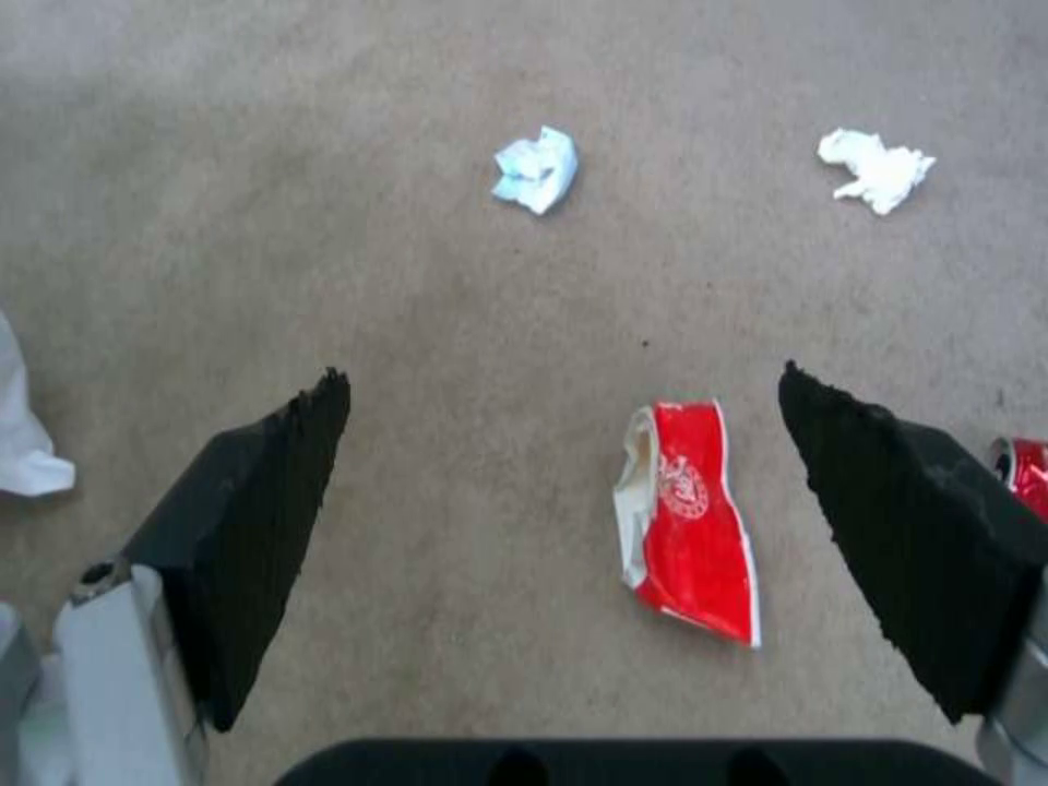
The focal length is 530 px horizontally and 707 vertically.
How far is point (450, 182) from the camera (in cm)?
66.7
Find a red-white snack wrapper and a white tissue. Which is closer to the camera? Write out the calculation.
Red-white snack wrapper: pixel (689, 569), depth: about 37.1 cm
White tissue: pixel (890, 173), depth: about 59.6 cm
Comparison: 37.1 < 59.6
Closer: red-white snack wrapper
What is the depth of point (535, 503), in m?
0.442
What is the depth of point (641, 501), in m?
0.405
